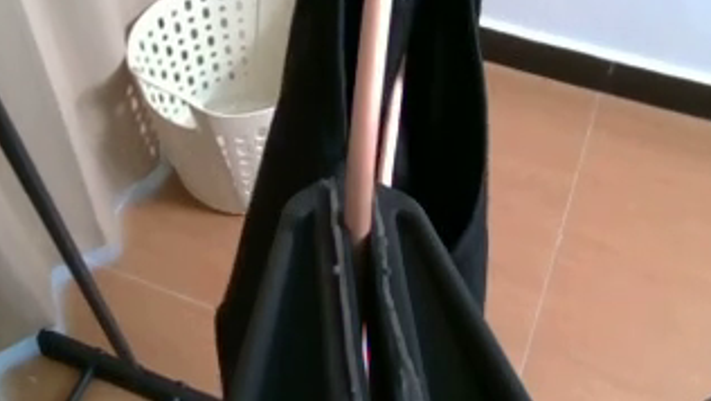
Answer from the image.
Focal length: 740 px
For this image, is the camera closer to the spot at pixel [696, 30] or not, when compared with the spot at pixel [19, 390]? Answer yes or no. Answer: no
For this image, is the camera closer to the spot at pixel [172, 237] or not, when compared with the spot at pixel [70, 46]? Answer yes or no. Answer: no
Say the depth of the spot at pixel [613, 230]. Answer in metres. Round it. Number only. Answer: 1.4
